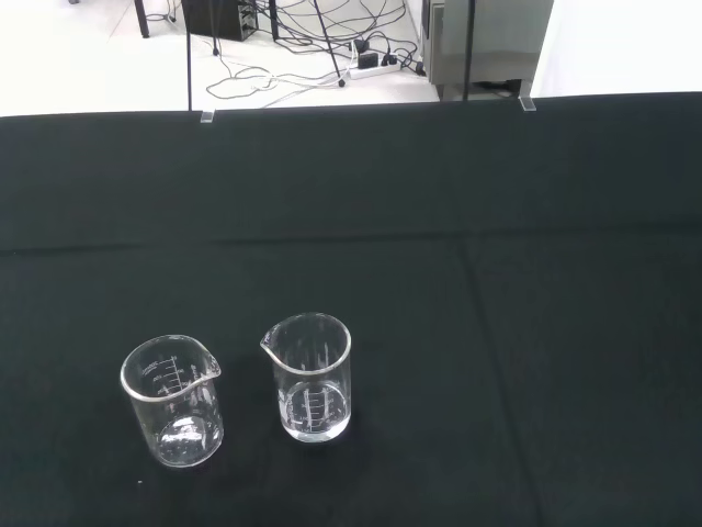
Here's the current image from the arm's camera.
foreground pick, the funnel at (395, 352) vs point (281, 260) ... not in this picture
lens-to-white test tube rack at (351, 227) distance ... not in frame
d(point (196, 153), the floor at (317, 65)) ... 1835 mm
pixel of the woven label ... can't see any woven label
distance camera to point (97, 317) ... 705 mm
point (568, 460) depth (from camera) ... 570 mm
